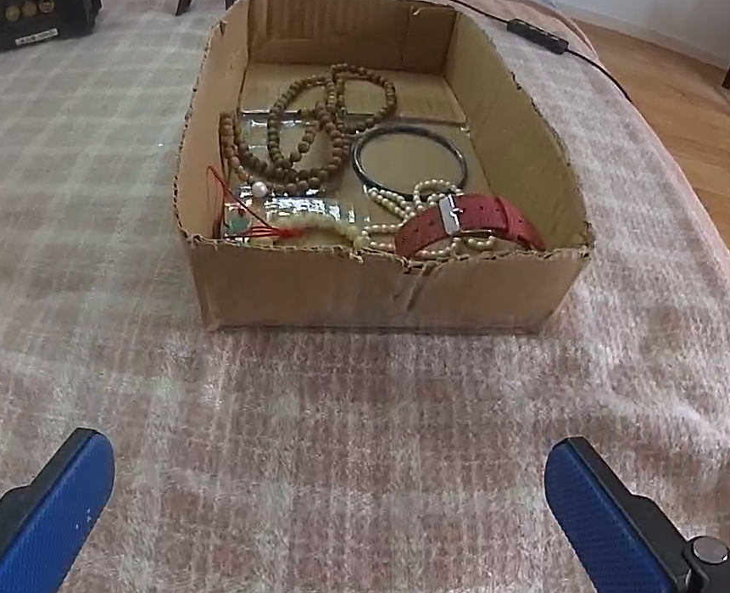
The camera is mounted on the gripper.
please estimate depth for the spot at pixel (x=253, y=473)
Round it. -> 7 inches.
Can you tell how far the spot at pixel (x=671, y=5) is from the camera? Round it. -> 58 inches.
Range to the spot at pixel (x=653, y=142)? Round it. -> 15 inches.
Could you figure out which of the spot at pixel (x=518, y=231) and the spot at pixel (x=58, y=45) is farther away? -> The spot at pixel (x=58, y=45).
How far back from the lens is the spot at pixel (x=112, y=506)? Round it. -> 7 inches.
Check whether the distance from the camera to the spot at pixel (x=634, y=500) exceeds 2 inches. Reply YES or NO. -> YES.
